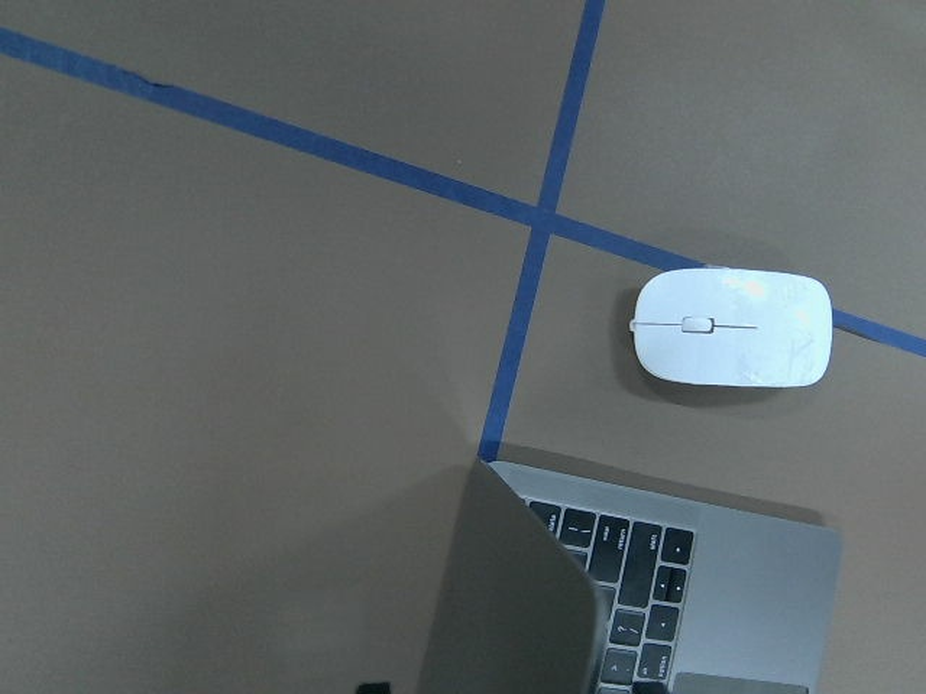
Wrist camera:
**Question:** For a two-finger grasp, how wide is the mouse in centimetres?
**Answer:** 5.6cm

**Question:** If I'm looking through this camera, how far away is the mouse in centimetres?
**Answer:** 32.4cm

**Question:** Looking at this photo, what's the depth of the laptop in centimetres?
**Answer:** 18.3cm

